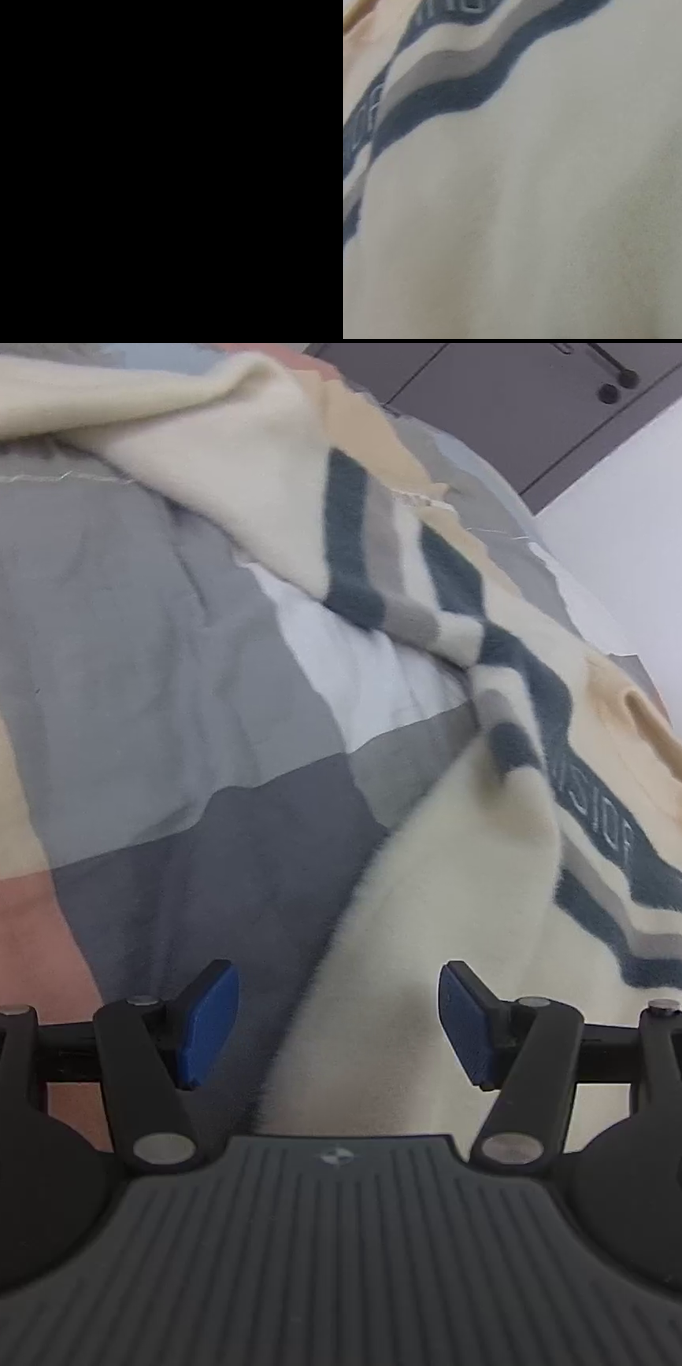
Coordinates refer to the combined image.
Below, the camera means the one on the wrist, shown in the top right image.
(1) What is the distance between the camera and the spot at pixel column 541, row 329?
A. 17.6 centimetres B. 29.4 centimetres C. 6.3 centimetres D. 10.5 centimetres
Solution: A.
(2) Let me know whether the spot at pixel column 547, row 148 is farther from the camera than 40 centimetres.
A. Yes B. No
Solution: B.
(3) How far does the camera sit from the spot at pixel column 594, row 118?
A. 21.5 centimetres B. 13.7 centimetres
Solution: A.
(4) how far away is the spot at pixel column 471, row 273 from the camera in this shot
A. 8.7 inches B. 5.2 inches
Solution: A.
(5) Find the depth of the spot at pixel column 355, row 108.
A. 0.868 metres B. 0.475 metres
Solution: B.
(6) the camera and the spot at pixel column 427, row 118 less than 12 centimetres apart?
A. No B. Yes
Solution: A.
